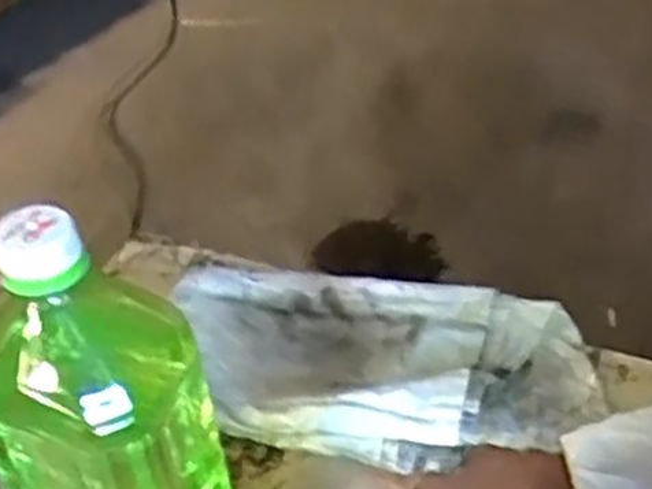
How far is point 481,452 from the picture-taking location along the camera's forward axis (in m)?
0.526

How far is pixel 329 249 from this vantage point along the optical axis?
5.974ft

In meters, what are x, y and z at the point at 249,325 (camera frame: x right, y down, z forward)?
(-0.047, 0.050, 0.591)

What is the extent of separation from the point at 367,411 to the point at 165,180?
152.5 centimetres

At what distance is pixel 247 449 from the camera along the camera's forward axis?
0.538 meters

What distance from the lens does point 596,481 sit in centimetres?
49.6

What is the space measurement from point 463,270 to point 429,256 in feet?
0.892

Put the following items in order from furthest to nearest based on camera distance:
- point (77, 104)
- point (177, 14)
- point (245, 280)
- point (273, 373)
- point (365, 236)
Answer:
point (177, 14) → point (77, 104) → point (365, 236) → point (245, 280) → point (273, 373)

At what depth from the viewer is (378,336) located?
0.587 m

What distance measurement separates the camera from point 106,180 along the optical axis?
2.048 metres

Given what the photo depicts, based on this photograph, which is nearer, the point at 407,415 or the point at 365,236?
the point at 407,415

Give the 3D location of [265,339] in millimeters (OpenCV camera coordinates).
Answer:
(-37, 58, 586)

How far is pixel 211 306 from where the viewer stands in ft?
1.963

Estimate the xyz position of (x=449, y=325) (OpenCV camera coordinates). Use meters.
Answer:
(0.078, 0.051, 0.594)

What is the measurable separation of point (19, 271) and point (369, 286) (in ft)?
0.997

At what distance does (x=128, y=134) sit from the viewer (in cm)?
237.7

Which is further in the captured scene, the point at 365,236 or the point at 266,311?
the point at 365,236

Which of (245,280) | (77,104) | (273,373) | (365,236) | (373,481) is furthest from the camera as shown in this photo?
(77,104)

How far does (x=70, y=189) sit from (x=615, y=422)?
5.588ft

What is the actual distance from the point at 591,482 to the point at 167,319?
245 millimetres

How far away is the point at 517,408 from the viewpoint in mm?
547

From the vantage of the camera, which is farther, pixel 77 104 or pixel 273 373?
pixel 77 104
